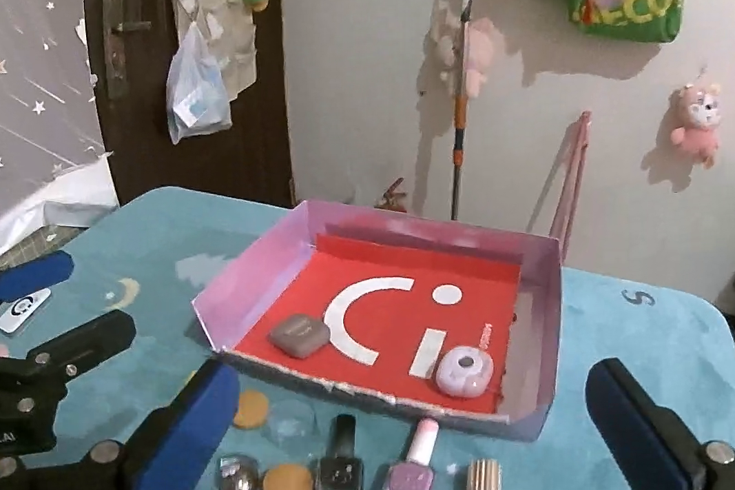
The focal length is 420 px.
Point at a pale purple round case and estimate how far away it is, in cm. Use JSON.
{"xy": [463, 372], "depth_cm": 34.5}
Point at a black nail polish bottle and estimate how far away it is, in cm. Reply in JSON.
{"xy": [342, 464], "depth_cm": 27.6}
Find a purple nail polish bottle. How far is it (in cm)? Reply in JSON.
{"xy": [412, 471], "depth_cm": 27.4}
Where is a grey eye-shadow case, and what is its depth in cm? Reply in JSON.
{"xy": [298, 334], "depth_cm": 38.6}
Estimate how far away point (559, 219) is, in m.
1.37
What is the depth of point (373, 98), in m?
1.40
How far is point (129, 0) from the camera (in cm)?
71.8
